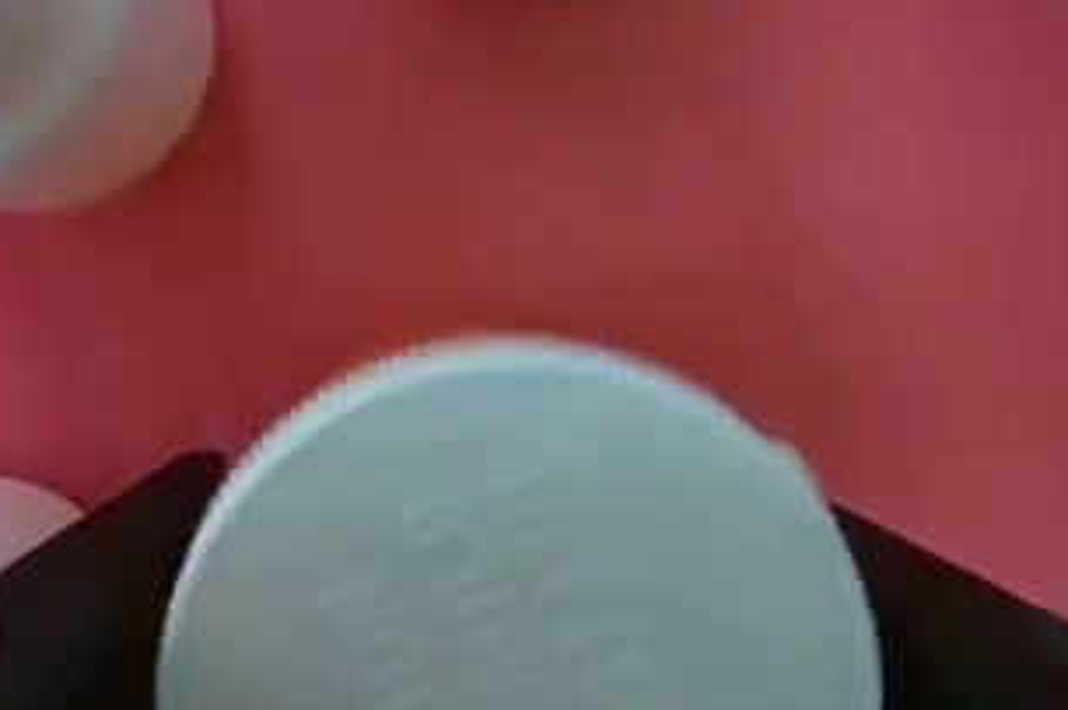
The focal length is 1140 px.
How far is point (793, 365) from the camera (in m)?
0.137
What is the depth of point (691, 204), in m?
0.135
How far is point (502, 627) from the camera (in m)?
0.071
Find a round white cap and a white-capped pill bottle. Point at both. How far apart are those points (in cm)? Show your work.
Round white cap: pixel (309, 491), depth ≈ 7.0 cm
White-capped pill bottle: pixel (516, 648), depth ≈ 7.1 cm
Difference in the image plane ≈ 1.6 cm
Depth difference = 7.1 − 7.0 = 0.1 cm
Total distance = √(difference in the image plane² + depth difference²) = √(1.6² + 0.1²) = 1.6 cm
